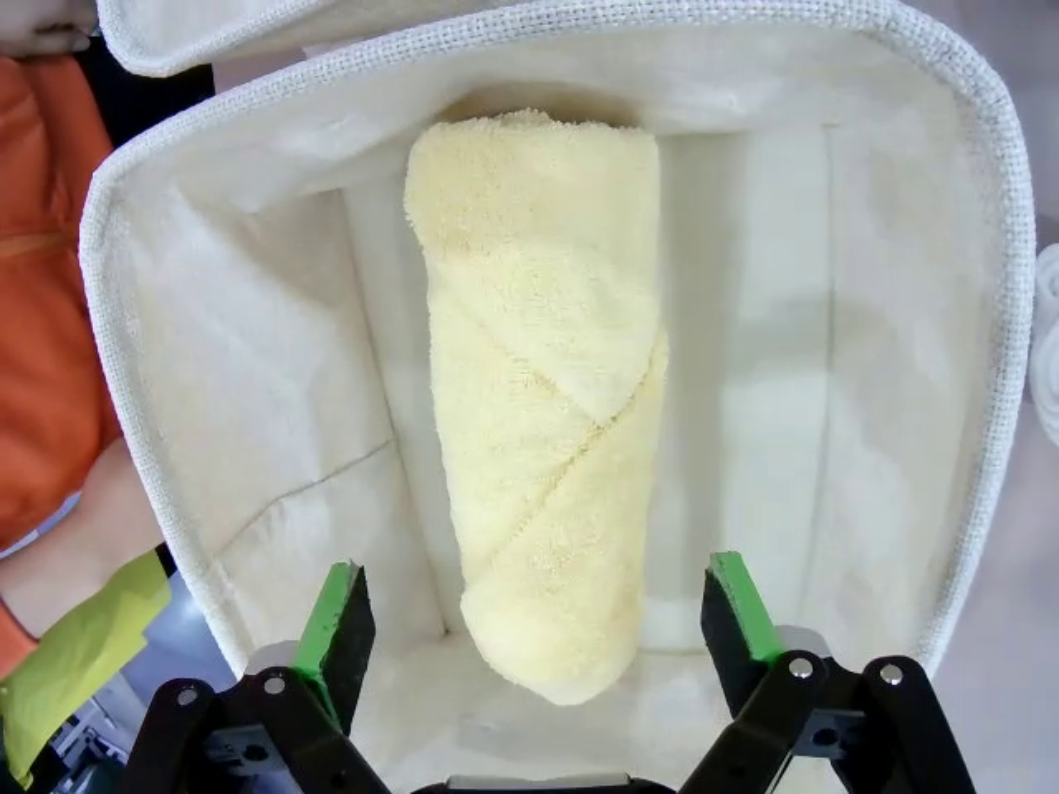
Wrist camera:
Do you know how wide the pale yellow towel at <540, 399> is?
1) 0.04 m
2) 0.08 m
3) 0.23 m
4) 0.13 m
2)
How far is the pale yellow towel at <540, 399> from me, looking through this camera?
1) 0.18 m
2) 0.10 m
3) 0.54 m
4) 0.31 m
1)
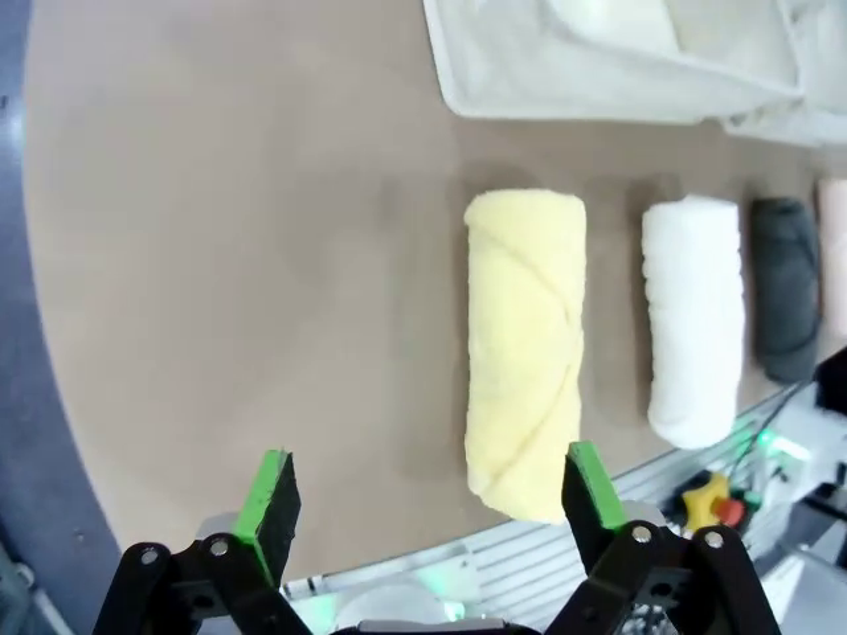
Do you know how wide the yellow towel at <526, 349> is?
1) 0.04 m
2) 0.07 m
2)
How far is the yellow towel at <526, 349> from me, looking through this camera?
1) 0.91 m
2) 0.51 m
3) 0.16 m
4) 0.29 m
4)
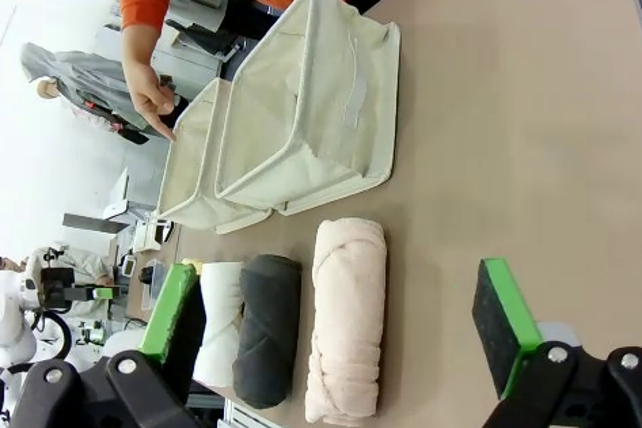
Do you know how wide the pink towel at <348, 319> is?
1) 0.10 m
2) 0.03 m
3) 0.05 m
4) 0.07 m
4)
How far is the pink towel at <348, 319> from me, looking through this camera?
1) 0.23 m
2) 0.47 m
2)
